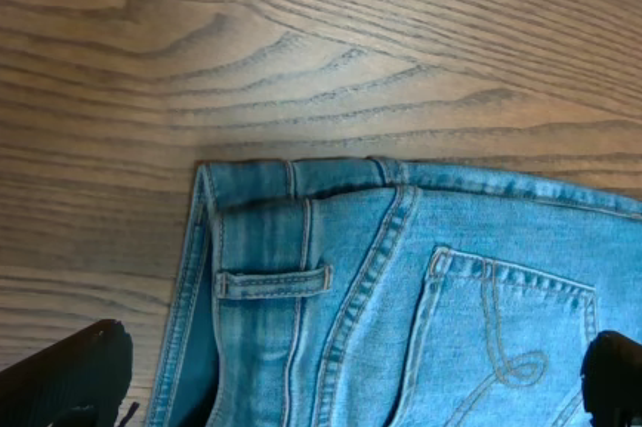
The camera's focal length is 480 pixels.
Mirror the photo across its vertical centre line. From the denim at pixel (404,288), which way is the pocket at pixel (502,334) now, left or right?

left

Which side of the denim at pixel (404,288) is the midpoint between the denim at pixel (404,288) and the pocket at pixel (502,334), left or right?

right

